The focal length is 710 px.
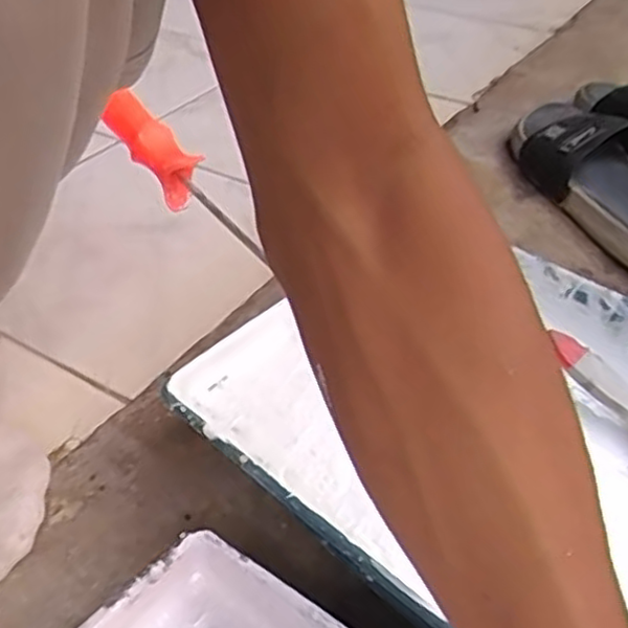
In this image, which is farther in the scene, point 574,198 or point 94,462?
point 574,198

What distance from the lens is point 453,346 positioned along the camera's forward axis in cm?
22.0

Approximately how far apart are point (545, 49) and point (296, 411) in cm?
84.3

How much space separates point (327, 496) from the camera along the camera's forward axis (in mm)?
392

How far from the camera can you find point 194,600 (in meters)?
0.351

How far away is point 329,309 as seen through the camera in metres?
0.236

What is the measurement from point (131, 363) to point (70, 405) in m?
0.056

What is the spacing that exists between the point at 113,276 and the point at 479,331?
46.9cm

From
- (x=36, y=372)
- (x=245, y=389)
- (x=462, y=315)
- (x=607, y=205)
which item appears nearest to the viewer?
(x=462, y=315)

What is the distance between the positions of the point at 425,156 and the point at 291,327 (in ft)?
0.813

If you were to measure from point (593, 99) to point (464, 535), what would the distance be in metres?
0.721

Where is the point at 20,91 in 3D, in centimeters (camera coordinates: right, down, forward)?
(-7.8, -5.9, 19.3)

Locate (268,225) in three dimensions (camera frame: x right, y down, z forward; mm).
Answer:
(-16, -30, 254)

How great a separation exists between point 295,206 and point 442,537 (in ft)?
0.377

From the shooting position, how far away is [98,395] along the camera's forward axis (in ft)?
1.656

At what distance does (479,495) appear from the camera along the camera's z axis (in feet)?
0.700

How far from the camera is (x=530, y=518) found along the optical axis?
8.21 inches

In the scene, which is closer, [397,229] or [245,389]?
[397,229]

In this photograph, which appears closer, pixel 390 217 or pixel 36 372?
pixel 390 217

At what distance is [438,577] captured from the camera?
9.04 inches

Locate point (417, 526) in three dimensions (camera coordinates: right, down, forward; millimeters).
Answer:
(34, 70, 229)

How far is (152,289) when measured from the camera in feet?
2.004

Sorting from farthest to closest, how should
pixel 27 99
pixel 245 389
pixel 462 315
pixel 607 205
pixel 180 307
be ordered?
pixel 607 205
pixel 180 307
pixel 245 389
pixel 462 315
pixel 27 99
